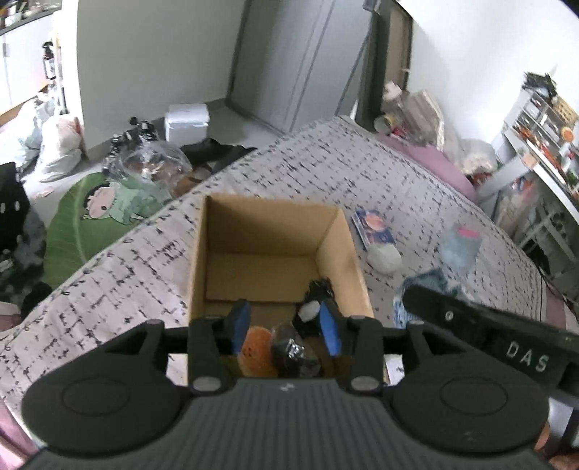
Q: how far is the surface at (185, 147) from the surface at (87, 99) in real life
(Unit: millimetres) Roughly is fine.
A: 525 mm
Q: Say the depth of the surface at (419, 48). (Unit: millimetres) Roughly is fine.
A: 784 mm
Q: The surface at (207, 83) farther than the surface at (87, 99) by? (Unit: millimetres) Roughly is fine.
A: 520 mm
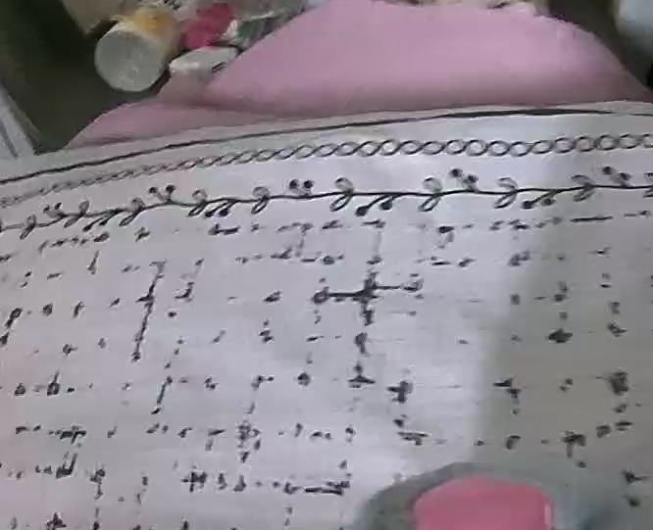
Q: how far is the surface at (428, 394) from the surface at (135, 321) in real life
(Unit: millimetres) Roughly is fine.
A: 138 mm
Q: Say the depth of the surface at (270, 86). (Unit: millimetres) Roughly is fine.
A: 471 mm
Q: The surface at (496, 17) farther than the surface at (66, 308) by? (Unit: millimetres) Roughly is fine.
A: 110 mm
